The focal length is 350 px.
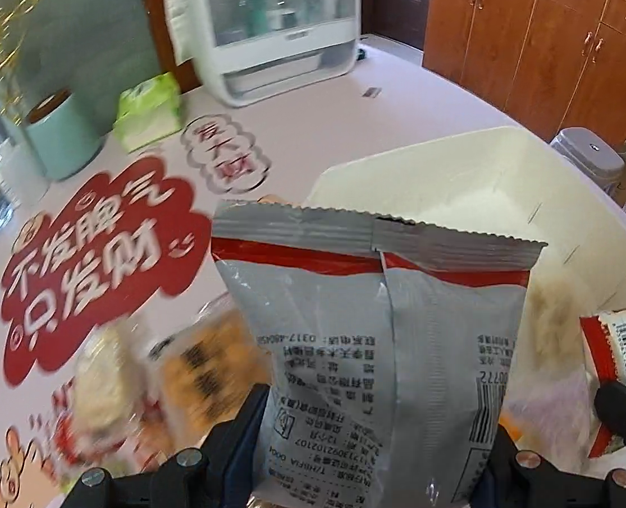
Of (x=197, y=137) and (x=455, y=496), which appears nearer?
(x=455, y=496)

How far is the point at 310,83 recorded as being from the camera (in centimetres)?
53.3

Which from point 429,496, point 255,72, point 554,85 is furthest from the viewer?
point 554,85

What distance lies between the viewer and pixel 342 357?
0.066m

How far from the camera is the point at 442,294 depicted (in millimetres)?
73

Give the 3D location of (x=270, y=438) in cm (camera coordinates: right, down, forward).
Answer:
(-1.1, 4.4, 7.5)

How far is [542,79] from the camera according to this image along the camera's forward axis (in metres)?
1.305

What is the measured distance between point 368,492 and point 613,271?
306 millimetres

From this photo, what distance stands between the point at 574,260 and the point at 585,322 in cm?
20.6

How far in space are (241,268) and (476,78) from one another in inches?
84.09

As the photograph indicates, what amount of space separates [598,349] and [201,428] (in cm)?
22.7

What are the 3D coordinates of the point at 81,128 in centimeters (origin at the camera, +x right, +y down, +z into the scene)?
(-38.4, -22.0, 45.0)

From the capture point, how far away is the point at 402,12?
236.6 cm

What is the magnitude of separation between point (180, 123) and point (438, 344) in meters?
0.530

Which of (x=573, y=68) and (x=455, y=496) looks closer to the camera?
(x=455, y=496)

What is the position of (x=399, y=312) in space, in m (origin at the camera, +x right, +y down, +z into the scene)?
(0.018, 0.012, 0.069)

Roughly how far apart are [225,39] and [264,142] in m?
0.171

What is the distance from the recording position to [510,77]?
4.832ft

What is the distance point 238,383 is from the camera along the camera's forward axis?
20.9 cm

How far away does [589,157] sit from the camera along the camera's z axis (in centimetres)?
91.1

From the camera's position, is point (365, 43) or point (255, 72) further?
point (365, 43)

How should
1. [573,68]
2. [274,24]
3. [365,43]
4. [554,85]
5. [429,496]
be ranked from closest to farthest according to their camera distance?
[429,496] → [274,24] → [573,68] → [554,85] → [365,43]

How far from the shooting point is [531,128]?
1520 mm
